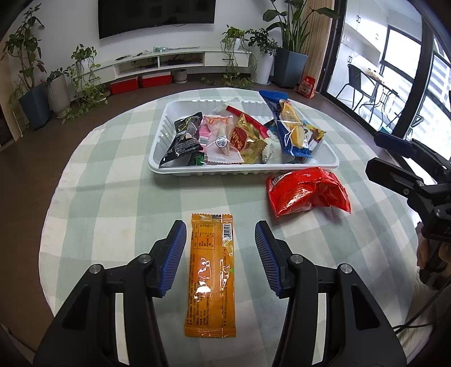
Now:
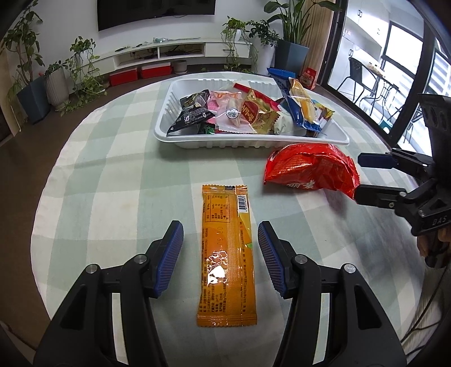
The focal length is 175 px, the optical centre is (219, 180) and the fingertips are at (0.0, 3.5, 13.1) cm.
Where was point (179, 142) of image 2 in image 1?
[171, 173]
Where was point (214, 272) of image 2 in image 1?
[201, 290]
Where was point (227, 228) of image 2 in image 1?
[212, 254]
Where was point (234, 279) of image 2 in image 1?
[216, 298]
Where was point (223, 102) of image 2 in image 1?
[215, 126]
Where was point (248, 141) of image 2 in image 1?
[236, 171]
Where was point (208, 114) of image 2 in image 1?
[197, 146]
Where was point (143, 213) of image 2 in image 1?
[139, 238]
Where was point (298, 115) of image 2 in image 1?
[287, 141]
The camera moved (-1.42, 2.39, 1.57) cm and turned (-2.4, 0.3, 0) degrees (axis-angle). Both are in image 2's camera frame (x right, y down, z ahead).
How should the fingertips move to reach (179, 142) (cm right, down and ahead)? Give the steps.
In image 1: (171, 173)
Lens distortion: small
With the camera's turn undone = (171, 173) rotated by (2.4, -0.3, 0) degrees = (170, 166)
Disparity in y = 166 - 142 = 24 px
Pixels from centre = 166 - 180 = -14 px
Depth = (focal length · move down - pixels from centre · move ahead) / disparity = (175 · 2.39 - (-14) · 1.57) / 24 = (418.25 - (-21.98)) / 24 = 440.23 / 24 = 18.3 cm
Right of the camera ≈ -4.3 cm
Down from the camera ≈ -4.1 cm
From the fingertips = (right, down, depth) - fingertips = (-4.3, -4.1, 18.3) - (0.0, 3.5, 13.1) = (-4.3, -7.6, 5.2) cm
Is that point where the fingertips would close? no
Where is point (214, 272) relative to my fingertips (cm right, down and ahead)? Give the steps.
In image 1: (201, 290)
Lens distortion: too large to triangulate
Depth by eye ≈ 11.6 cm
Right of the camera ≈ -0.4 cm
Down from the camera ≈ 6.7 cm
From the fingertips = (right, down, depth) - fingertips = (-0.4, 6.7, 11.6) - (0.0, 3.5, 13.1) = (-0.4, 3.2, -1.5) cm
Is that point where the fingertips would close? no
